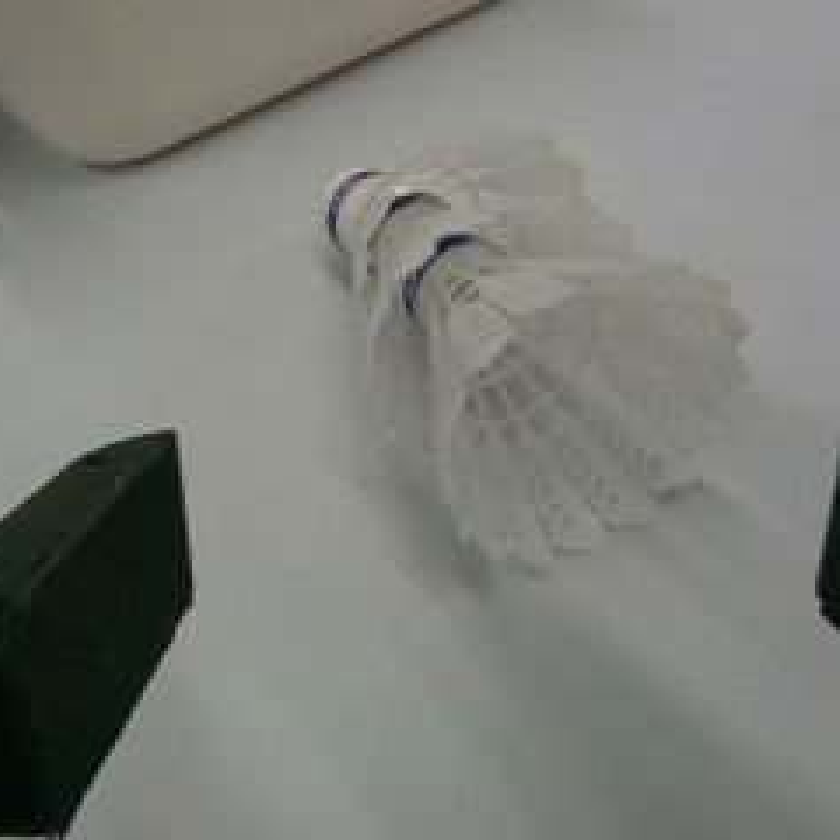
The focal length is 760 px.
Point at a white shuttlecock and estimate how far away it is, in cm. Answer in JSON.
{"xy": [554, 362], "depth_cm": 17.4}
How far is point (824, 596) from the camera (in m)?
0.10
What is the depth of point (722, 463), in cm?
16.8
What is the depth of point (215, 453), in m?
0.18
